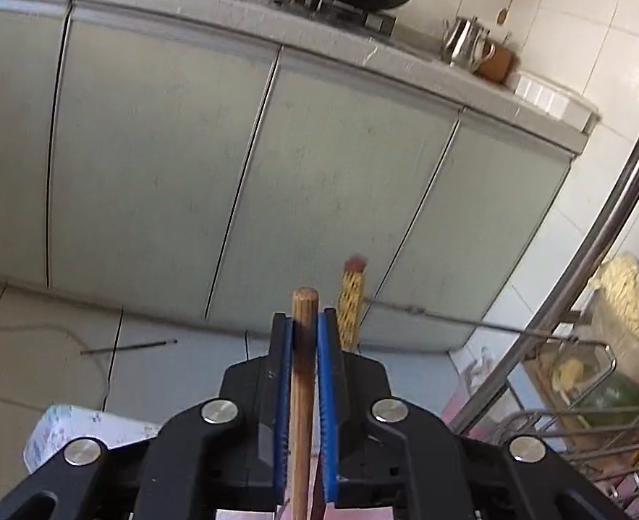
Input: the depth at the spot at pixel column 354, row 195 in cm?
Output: 92.2 centimeters.
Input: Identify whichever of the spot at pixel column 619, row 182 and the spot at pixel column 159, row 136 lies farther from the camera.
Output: The spot at pixel column 159, row 136.
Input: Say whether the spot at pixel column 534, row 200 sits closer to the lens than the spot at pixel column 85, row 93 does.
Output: No.
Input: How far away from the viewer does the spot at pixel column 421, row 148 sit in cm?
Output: 88.2 centimeters.
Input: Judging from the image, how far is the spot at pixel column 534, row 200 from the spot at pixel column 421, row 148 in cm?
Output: 36.8 centimeters.
